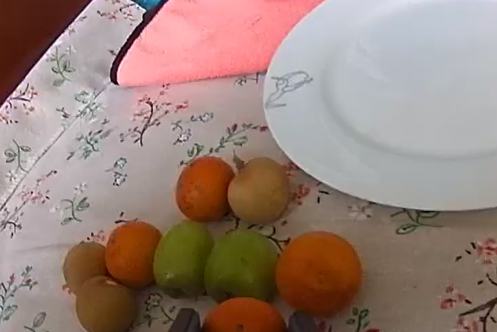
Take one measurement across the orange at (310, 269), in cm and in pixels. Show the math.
Real size ≈ 3.1 cm
Edge pixels: (279, 260), (359, 285)
Size in the image = √((359 - 279)² + (285 - 260)²) = 84 px
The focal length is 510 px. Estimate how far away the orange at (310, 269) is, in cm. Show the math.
Distance from the camera = focal length × real size / size in the image = 510 × 3.1 / 84 = 18.8 cm
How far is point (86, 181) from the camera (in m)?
0.325
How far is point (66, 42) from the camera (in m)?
0.432
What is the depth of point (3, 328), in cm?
26.9
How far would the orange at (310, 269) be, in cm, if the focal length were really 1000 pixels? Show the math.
Distance from the camera = focal length × real size / size in the image = 1000 × 3.1 / 84 = 36.9 cm
